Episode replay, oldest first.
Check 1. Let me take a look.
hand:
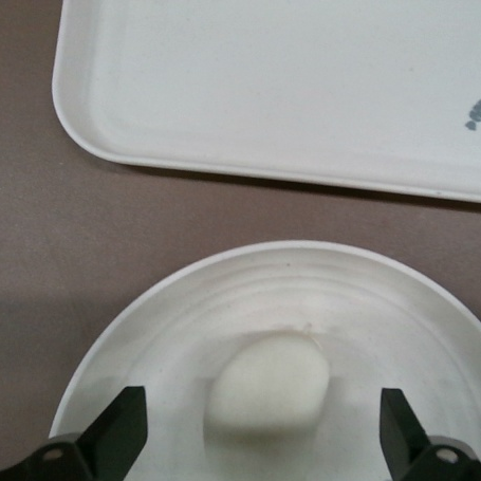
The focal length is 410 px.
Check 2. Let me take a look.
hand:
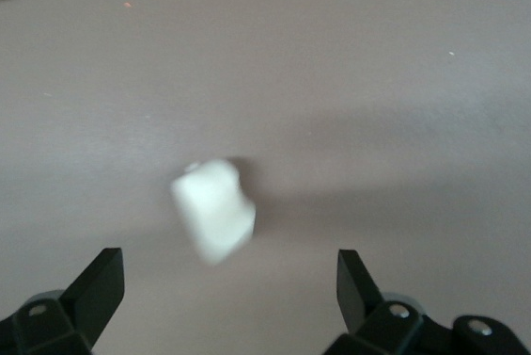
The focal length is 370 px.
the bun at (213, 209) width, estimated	6 centimeters
